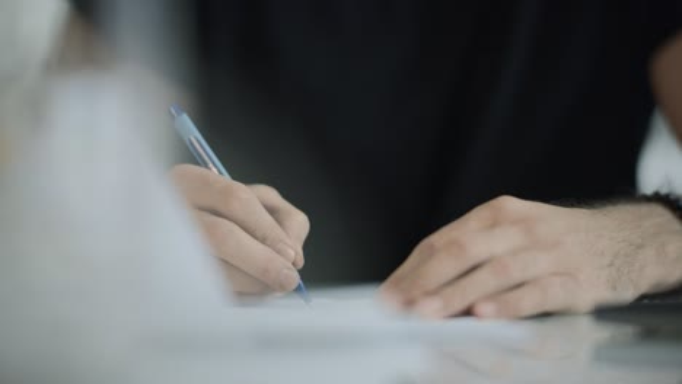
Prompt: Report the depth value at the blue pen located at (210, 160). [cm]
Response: approx. 63.6 centimeters

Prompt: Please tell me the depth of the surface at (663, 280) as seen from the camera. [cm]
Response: approx. 62.6 centimeters

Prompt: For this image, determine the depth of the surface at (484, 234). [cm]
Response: approx. 61.7 centimeters

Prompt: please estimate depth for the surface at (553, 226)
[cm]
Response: approx. 62.5 centimeters

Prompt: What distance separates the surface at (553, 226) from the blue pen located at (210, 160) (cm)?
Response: approx. 19.2 centimeters

